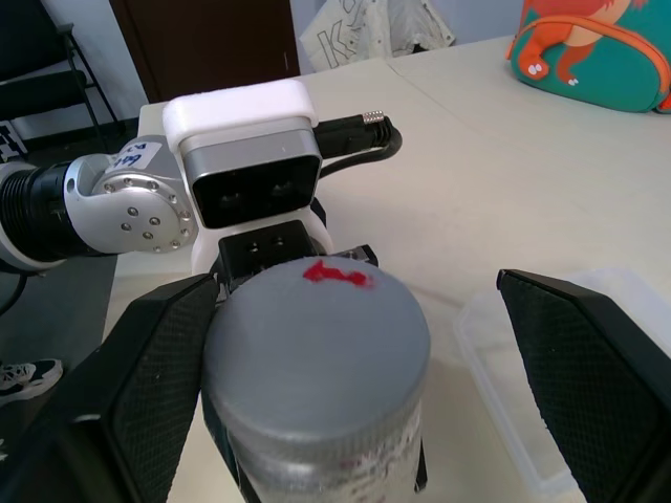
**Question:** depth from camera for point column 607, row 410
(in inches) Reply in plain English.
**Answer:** The z-distance from the camera to point column 607, row 410 is 2.5 in.

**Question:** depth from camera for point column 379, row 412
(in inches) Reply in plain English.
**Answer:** The z-distance from the camera to point column 379, row 412 is 2.9 in.

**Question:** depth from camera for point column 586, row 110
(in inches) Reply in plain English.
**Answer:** The z-distance from the camera to point column 586, row 110 is 18.7 in.

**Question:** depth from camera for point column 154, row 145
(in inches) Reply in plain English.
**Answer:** The z-distance from the camera to point column 154, row 145 is 9.1 in.

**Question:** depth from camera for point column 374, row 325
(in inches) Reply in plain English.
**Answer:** The z-distance from the camera to point column 374, row 325 is 3.4 in.

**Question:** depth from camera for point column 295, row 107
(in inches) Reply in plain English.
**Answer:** The z-distance from the camera to point column 295, row 107 is 4.9 in.

